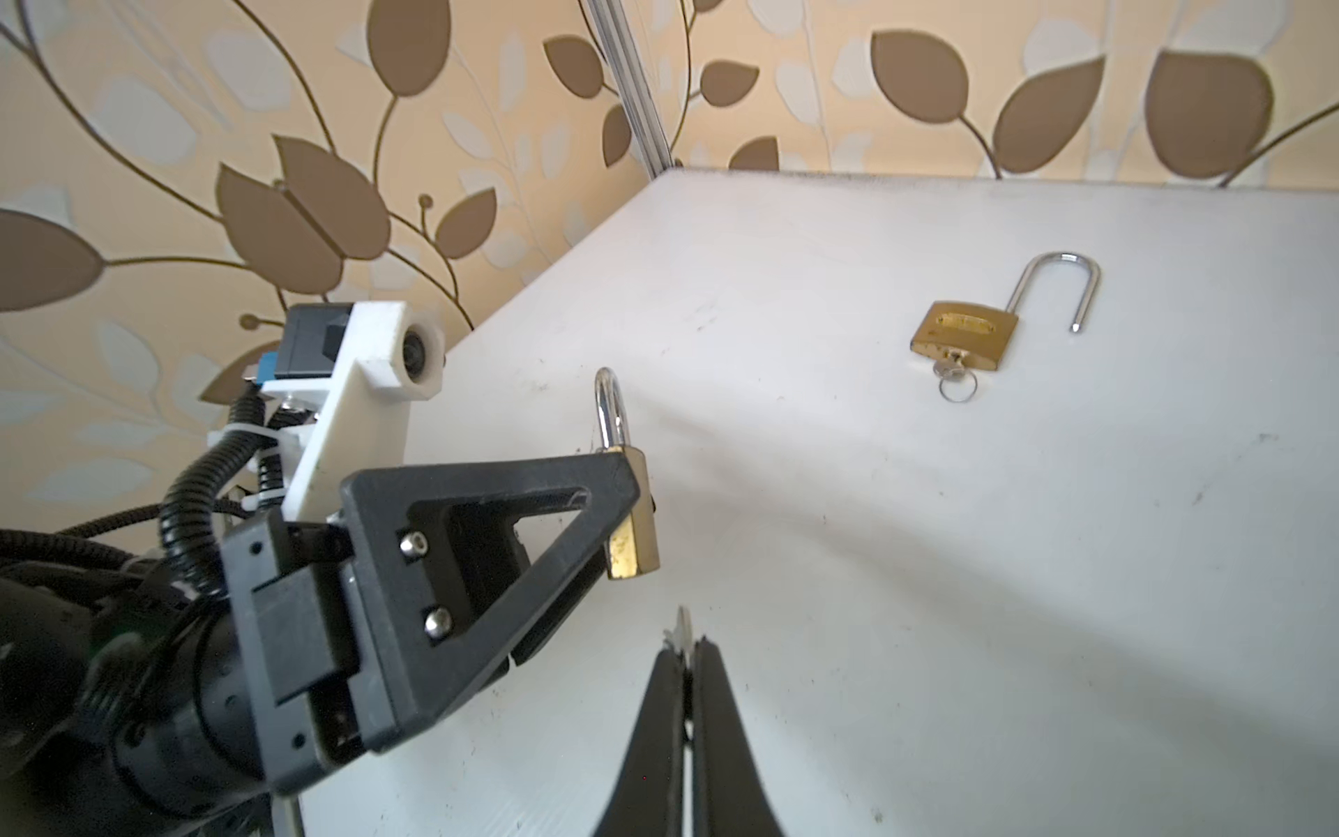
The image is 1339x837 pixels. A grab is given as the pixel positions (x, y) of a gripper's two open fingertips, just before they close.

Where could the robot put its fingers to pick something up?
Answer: [[905, 333], [1025, 356]]

